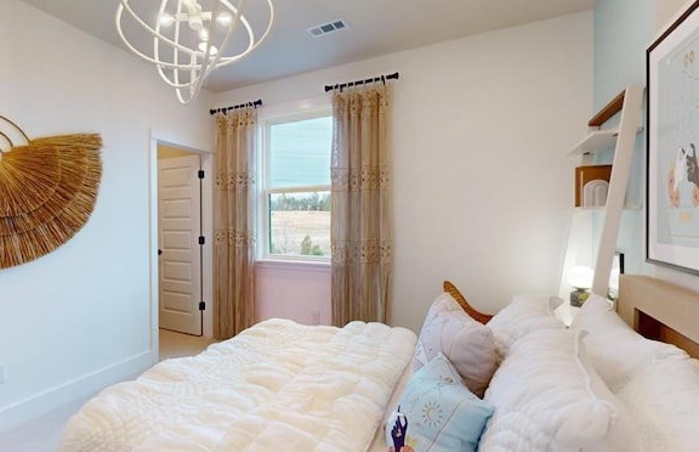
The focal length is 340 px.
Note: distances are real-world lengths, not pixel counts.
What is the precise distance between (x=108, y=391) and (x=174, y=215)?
10.2 feet

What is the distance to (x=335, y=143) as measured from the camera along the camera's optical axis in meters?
3.19

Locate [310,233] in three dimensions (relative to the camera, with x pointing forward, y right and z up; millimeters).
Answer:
(3557, -420, -82)

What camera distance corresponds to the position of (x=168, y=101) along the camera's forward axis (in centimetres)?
331

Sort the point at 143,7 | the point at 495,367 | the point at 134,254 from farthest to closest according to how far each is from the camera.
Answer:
the point at 134,254
the point at 143,7
the point at 495,367

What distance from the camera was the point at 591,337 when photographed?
50.2 inches

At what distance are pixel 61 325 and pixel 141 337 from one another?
2.39 ft

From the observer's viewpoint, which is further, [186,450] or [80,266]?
[80,266]

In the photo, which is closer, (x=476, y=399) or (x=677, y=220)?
(x=476, y=399)

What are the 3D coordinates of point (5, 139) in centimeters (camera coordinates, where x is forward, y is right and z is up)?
(215, -226, 57)

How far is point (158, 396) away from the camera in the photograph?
4.16 feet

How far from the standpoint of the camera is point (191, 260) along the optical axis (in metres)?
3.96

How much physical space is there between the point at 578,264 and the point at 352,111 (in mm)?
2128

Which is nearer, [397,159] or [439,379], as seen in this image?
[439,379]

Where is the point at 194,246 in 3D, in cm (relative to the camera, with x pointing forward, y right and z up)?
(392, -181, -23)

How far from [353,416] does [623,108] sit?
1768 millimetres

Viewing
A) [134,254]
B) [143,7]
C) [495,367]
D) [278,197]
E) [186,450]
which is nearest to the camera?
[186,450]

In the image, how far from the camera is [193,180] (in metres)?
3.87

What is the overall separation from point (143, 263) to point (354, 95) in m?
2.50

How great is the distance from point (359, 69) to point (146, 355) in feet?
11.0

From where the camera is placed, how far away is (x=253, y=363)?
1.58 meters

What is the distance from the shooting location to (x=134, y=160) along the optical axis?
3.00 metres

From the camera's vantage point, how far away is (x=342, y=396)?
4.11 feet
